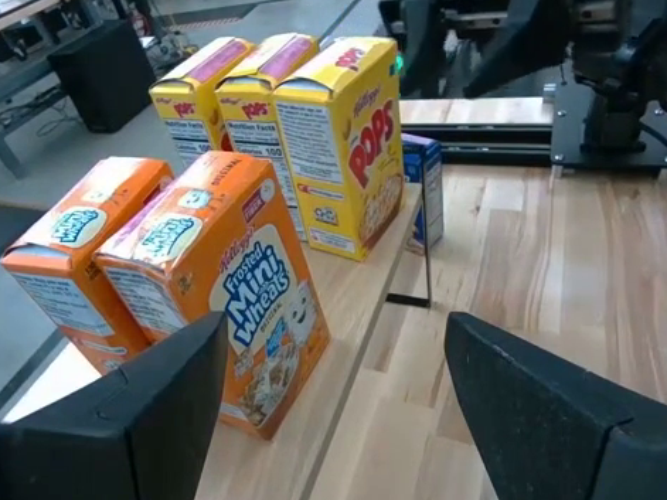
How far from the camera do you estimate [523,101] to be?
695 millimetres

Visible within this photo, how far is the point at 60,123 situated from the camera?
3477 mm

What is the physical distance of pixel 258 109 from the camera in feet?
0.87

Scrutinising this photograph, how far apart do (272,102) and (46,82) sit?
13.657 feet

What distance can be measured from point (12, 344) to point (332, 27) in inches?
116.74

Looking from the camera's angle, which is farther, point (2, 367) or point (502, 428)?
point (2, 367)

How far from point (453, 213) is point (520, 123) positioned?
0.19 metres

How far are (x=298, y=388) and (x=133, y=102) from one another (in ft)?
11.59

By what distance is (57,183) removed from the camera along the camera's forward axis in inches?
107.50

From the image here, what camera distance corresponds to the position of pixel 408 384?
40.3 cm

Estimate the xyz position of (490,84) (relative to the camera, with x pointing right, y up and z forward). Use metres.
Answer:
(0.105, 0.111, 0.315)

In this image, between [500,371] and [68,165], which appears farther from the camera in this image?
[68,165]

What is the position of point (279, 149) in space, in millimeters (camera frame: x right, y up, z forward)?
(-33, 62, 281)

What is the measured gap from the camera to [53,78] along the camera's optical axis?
3.53 meters

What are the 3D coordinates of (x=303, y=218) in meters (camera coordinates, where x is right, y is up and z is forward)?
(-0.021, 0.021, 0.312)

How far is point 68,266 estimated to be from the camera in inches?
6.45

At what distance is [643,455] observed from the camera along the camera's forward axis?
55mm

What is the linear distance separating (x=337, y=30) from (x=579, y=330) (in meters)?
3.44

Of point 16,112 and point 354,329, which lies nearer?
point 354,329

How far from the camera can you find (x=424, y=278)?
48.8 centimetres

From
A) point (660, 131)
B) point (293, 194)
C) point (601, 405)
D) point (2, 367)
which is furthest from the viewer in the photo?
point (2, 367)

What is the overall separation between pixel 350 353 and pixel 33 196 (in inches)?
120.40

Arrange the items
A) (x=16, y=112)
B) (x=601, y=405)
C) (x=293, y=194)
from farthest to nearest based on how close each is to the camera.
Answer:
(x=16, y=112)
(x=293, y=194)
(x=601, y=405)
